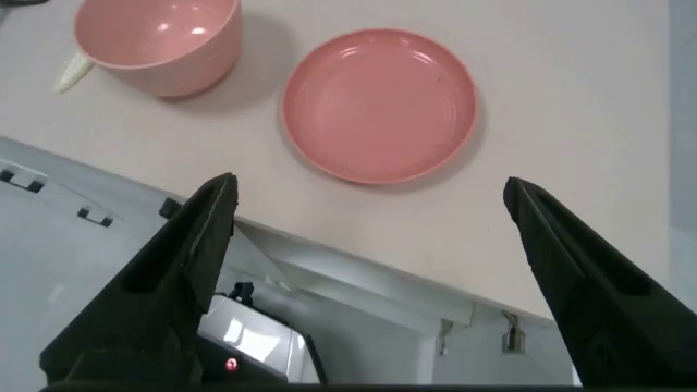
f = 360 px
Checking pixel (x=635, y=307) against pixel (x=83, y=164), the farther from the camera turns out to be pixel (x=83, y=164).
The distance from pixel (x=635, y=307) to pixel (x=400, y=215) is 9.1 in.
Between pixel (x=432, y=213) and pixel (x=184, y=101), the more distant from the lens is pixel (x=184, y=101).
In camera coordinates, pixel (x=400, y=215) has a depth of 12.0 in.
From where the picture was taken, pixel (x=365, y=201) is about 12.2 in away.
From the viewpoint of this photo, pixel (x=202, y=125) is 14.0 in away.
